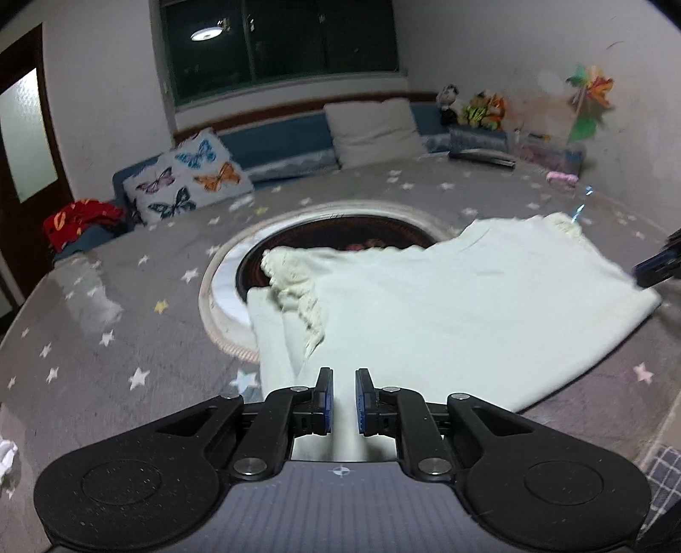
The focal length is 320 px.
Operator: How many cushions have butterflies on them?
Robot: One cushion
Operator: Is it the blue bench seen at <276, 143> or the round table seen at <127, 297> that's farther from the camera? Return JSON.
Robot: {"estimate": "blue bench"}
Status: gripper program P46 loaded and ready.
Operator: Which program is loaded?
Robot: P46
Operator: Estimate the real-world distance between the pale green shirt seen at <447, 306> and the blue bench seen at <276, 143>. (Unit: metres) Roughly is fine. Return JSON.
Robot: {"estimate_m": 1.82}
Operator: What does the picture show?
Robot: A gripper faces a pale garment spread on a grey, star-patterned table, with a blue bench, cushions and soft toys behind it.
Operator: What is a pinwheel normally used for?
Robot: It is a toy or decoration that spins in the wind.
